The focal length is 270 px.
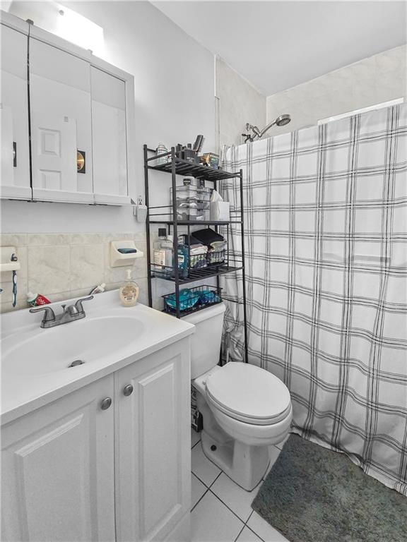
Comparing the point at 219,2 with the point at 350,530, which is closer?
the point at 350,530

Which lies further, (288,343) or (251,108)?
(251,108)

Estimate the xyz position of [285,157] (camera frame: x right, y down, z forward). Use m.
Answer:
(0.48, -0.66, 1.55)

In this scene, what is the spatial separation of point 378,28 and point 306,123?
626 millimetres

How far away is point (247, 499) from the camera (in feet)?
4.02

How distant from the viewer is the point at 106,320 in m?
1.11

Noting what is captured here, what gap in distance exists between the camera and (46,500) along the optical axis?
25.7 inches

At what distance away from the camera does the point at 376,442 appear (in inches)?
53.3

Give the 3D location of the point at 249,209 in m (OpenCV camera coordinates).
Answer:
(0.30, -0.40, 1.74)

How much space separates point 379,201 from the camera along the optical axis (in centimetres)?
127

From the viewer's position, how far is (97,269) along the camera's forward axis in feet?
4.01

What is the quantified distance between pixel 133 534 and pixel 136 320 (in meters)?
0.70

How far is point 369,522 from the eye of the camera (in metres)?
1.13

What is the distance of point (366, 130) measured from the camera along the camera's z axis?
1.28 metres

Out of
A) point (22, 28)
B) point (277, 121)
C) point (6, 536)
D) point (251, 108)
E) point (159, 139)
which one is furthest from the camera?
point (251, 108)

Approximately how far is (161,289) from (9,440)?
3.29 ft

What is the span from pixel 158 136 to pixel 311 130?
0.83 metres

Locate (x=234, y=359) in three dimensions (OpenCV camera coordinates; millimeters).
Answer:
(222, 625, 1877)

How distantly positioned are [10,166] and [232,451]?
1.64m

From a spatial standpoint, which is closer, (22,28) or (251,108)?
(22,28)

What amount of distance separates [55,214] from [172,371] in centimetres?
78

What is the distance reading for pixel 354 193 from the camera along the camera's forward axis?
4.40 ft

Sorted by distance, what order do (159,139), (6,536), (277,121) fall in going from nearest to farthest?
1. (6,536)
2. (159,139)
3. (277,121)
